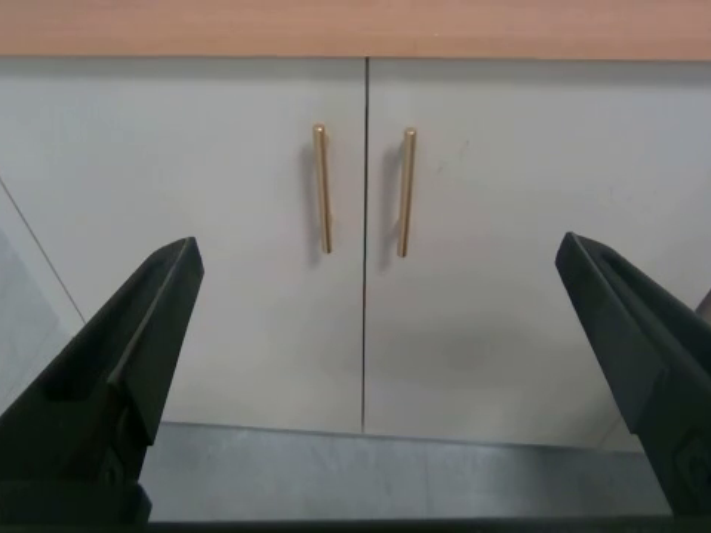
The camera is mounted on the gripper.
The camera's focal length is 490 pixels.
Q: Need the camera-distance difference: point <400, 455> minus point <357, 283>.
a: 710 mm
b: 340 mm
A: b
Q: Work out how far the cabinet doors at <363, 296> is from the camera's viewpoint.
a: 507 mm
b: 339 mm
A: a
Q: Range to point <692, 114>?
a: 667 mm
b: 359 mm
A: b
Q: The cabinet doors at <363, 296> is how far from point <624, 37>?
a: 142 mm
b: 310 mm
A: b
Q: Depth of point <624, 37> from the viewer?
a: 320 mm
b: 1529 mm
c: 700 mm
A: a
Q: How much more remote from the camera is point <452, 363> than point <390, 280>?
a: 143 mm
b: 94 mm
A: b
